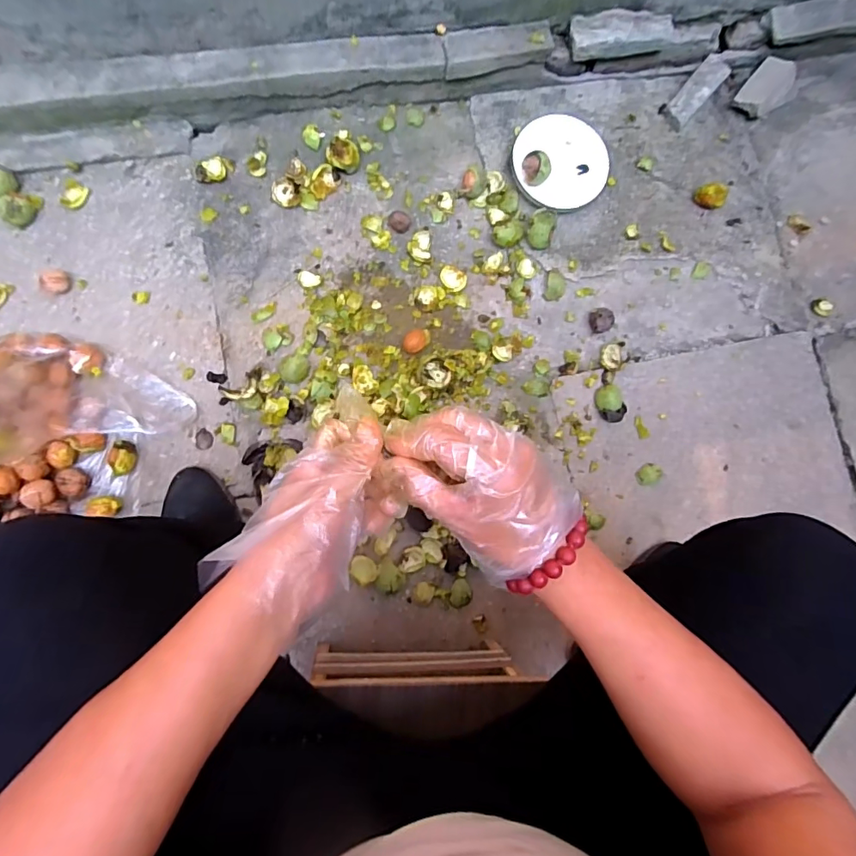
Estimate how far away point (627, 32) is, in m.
0.821
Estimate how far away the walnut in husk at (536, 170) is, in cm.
83.9
